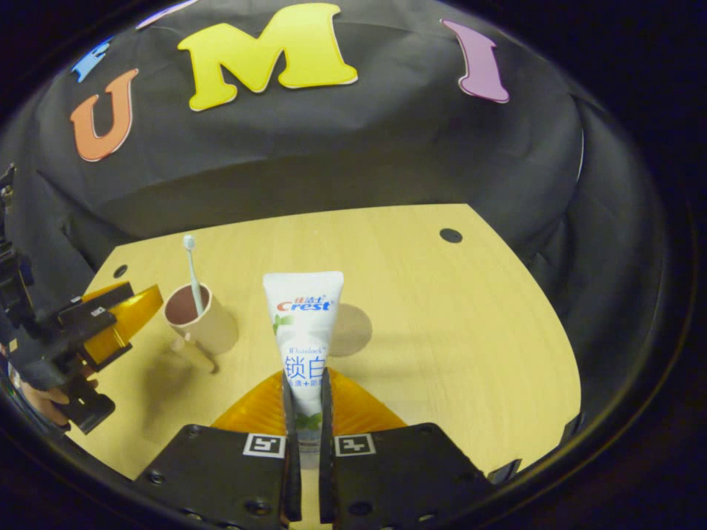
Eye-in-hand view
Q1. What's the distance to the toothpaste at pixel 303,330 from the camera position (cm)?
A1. About 12.4 cm.

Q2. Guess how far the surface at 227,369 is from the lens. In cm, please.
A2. It's about 29.5 cm away.

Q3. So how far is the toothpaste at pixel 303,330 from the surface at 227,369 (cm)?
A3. ~27.8 cm

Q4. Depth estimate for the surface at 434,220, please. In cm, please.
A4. It's about 57.4 cm away.

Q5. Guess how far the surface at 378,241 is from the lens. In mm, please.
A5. Roughly 519 mm from the viewpoint.

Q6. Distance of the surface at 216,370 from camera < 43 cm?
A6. yes

